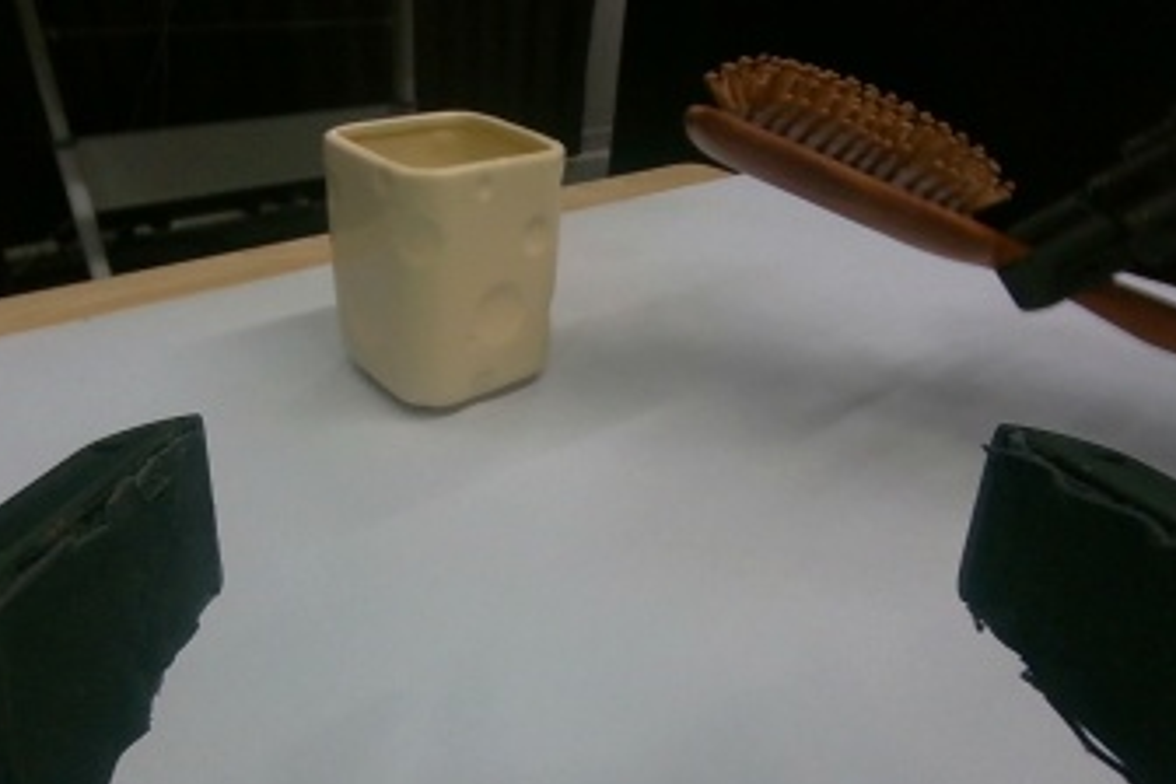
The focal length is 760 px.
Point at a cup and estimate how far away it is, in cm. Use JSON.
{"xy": [442, 180], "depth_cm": 28.2}
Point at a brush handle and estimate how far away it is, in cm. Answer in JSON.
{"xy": [757, 152], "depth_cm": 29.3}
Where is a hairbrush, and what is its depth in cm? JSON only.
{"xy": [799, 127], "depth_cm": 29.6}
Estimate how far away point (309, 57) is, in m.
1.731
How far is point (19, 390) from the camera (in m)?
0.348
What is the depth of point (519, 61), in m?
2.344
